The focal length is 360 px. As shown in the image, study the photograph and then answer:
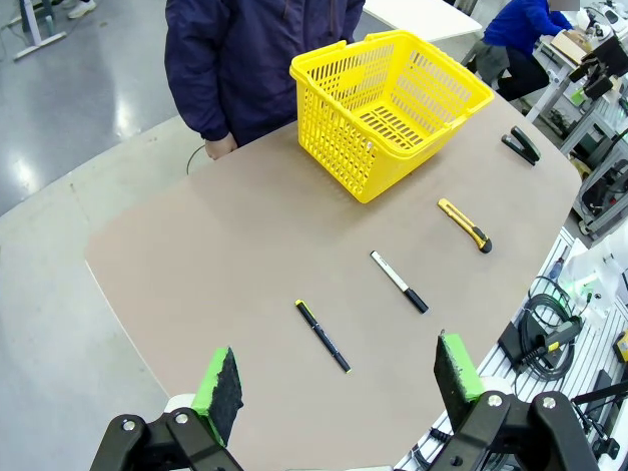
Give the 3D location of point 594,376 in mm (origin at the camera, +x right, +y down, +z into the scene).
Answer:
(786, 392, 740)

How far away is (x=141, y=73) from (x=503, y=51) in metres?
2.57

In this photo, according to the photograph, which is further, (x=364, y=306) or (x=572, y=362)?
(x=572, y=362)

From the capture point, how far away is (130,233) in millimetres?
553

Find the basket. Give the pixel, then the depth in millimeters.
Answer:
(394,94), 798 millimeters

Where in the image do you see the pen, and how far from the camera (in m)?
[324,336], 0.528 m

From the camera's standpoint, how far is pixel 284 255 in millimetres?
589

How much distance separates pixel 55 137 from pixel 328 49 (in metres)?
1.88

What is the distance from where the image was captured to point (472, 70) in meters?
2.60

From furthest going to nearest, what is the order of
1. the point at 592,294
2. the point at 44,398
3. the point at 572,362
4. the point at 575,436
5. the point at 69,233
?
the point at 69,233, the point at 44,398, the point at 592,294, the point at 572,362, the point at 575,436

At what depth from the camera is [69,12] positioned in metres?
2.29

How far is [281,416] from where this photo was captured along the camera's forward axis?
46.4 cm

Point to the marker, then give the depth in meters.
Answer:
[399,281], 0.599 meters

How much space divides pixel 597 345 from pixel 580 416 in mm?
291

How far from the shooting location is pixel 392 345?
546 mm

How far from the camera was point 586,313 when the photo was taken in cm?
81.3

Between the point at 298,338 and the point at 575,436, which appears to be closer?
the point at 575,436

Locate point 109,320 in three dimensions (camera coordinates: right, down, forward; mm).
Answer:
(-839, 347, 1300)

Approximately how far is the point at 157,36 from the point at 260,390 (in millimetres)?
2723

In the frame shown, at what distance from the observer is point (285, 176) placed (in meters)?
0.67
